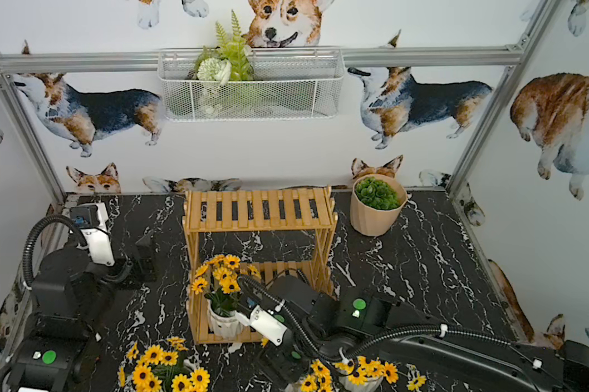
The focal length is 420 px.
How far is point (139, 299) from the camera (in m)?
1.014
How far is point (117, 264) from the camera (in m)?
0.604
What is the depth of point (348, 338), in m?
0.501
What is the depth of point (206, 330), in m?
0.936
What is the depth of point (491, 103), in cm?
105.0
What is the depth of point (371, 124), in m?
1.116
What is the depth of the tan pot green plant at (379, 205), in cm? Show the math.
True size ~ 16.7 cm
Opposite edges: (379, 174), (379, 236)
Size in the image = 236 - 174 = 62 px
Depth = focal length * true size / size in the image = 420 * 16.7 / 62 = 113.1 cm
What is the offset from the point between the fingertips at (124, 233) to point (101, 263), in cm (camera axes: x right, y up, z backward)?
-0.5, -4.2, 9.8
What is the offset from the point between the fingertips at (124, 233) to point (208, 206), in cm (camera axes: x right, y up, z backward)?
13.1, 5.3, -12.8
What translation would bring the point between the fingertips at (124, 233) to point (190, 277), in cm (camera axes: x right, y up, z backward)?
9.2, -9.3, -16.1
